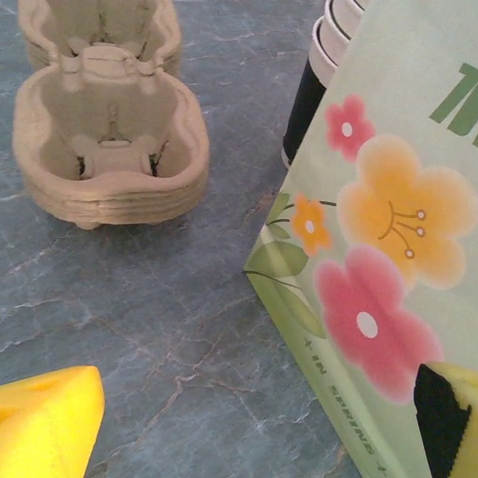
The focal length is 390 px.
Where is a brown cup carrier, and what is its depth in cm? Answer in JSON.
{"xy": [111, 143], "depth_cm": 26.4}
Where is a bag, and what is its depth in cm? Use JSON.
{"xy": [413, 246], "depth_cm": 13.9}
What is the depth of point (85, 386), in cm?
8.7
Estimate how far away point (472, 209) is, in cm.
11.7
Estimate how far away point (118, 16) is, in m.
0.311
